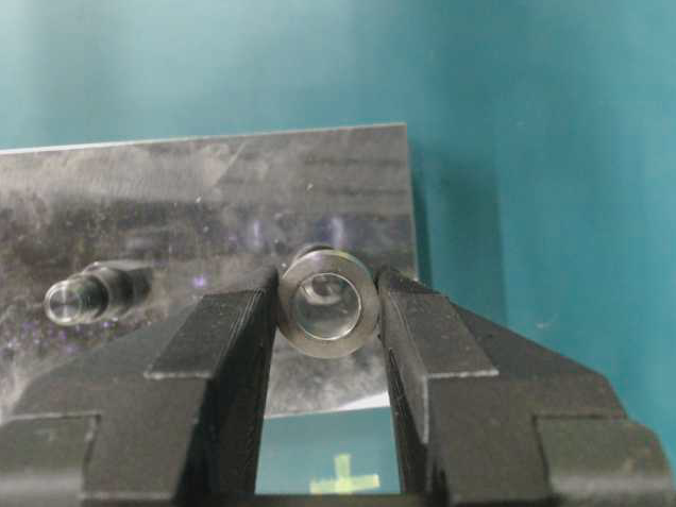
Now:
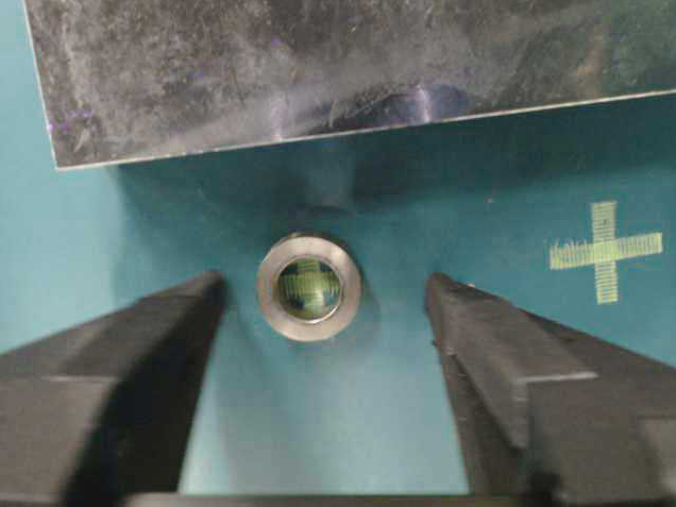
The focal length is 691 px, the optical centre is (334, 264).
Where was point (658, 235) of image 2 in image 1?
[375, 476]
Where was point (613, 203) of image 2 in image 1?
[348, 457]
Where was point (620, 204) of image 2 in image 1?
[351, 457]
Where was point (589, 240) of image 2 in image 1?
[334, 478]
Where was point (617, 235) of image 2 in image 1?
[351, 475]
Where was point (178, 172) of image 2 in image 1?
hidden
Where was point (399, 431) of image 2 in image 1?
out of view
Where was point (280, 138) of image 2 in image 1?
hidden
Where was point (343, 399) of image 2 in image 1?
out of view
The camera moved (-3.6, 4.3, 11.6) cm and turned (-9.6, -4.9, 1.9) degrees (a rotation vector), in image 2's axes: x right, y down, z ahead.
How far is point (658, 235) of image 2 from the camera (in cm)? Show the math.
Same point in image 1: (375, 476)
Lens distortion: small
Without the rotation = (375, 476) rotated by (9.6, 4.9, -1.9) degrees = (437, 353)
Parallax in x = 437 - 658 = -221 px
Pixels from centre = 437 - 334 = 103 px
Depth = (focal length * move right - pixels from centre * move ahead) / parallax = (691 * (-3.6) - 103 * 11.6) / (-221) = (-2487.6 - 1194.8) / (-221) = -3682.4 / (-221) = 16.7 cm
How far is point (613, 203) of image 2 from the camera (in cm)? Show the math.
Same point in image 1: (348, 457)
Lens distortion: small
Without the rotation = (348, 457) rotated by (9.6, 4.9, -1.9) degrees = (410, 336)
Parallax in x = 410 - 613 = -203 px
Pixels from centre = 410 - 334 = 76 px
Depth = (focal length * move right - pixels from centre * move ahead) / parallax = (691 * (-3.6) - 76 * 11.6) / (-203) = (-2487.6 - 881.6) / (-203) = -3369.2 / (-203) = 16.6 cm
